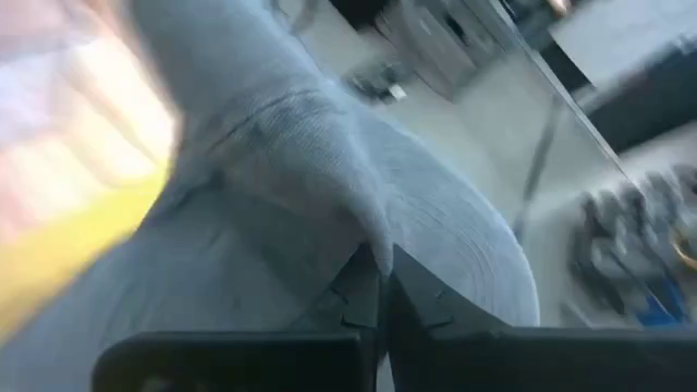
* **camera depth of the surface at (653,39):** 3.20 meters
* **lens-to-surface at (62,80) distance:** 0.29 meters
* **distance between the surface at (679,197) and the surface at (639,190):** 0.32 meters
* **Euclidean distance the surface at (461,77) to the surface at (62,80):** 2.88 meters
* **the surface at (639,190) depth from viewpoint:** 3.07 meters
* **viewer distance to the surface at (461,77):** 2.80 meters
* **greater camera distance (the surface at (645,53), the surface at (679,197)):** the surface at (645,53)
